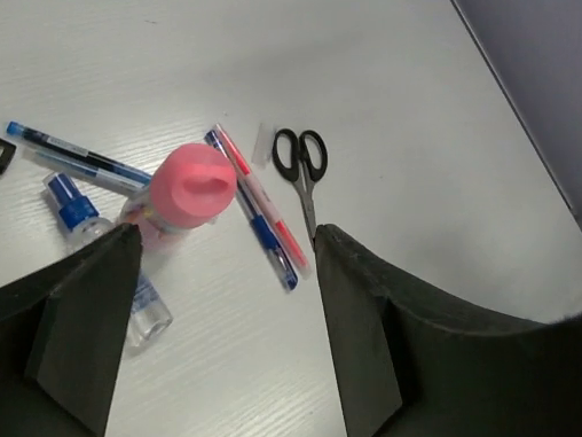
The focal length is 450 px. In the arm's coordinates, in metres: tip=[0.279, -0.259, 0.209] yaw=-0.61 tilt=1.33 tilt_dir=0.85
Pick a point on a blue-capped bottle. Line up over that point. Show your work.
Blue-capped bottle: pixel (150, 319)
Where the gripper would land: (117, 310)
Offset right in the image ~ 0.019 m
Offset up in the image ~ -0.008 m
Image right, in the arm's axes = (cos(yaw), sin(yaw)) = (cos(-0.61), sin(-0.61)) = (0.820, -0.573)
Image up, in the arm's axes = (-sin(yaw), cos(yaw)) = (0.573, 0.820)
Move = offset right * image right + offset up * image up = 0.019 * (0.820, -0.573) + (-0.008) * (0.573, 0.820) = (0.011, -0.017) m
Goal = tip + move = (0.279, -0.259) + (0.011, -0.017) = (0.290, -0.276) m
Length of the move = sqrt(0.011**2 + (-0.017)**2) = 0.02025 m
Already lined up (within 0.02 m)? 0.02025 >= 0.02, so no
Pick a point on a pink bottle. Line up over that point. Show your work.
Pink bottle: pixel (190, 188)
Where the gripper would land: (117, 310)
Offset right in the image ~ 0.009 m
Offset up in the image ~ 0.044 m
Image right, in the arm's axes = (cos(yaw), sin(yaw)) = (cos(-0.61), sin(-0.61)) = (0.820, -0.573)
Image up, in the arm's axes = (-sin(yaw), cos(yaw)) = (0.573, 0.820)
Move = offset right * image right + offset up * image up = 0.009 * (0.820, -0.573) + 0.044 * (0.573, 0.820) = (0.033, 0.031) m
Goal = tip + move = (0.279, -0.259) + (0.033, 0.031) = (0.312, -0.228) m
Length of the move = sqrt(0.033**2 + 0.031**2) = 0.045 m
Already lined up (within 0.02 m)? 0.045 >= 0.02, so no
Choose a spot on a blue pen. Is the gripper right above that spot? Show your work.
Blue pen: pixel (275, 251)
Where the gripper would land: (117, 310)
Offset right in the image ~ 0.124 m
Offset up in the image ~ 0.055 m
Image right, in the arm's axes = (cos(yaw), sin(yaw)) = (cos(-0.61), sin(-0.61)) = (0.820, -0.573)
Image up, in the arm's axes = (-sin(yaw), cos(yaw)) = (0.573, 0.820)
Move = offset right * image right + offset up * image up = 0.124 * (0.820, -0.573) + 0.055 * (0.573, 0.820) = (0.133, -0.026) m
Goal = tip + move = (0.279, -0.259) + (0.133, -0.026) = (0.412, -0.285) m
Length of the move = sqrt(0.133**2 + (-0.026)**2) = 0.136 m
Lined up (within 0.02 m)? 0.136 >= 0.02, so no
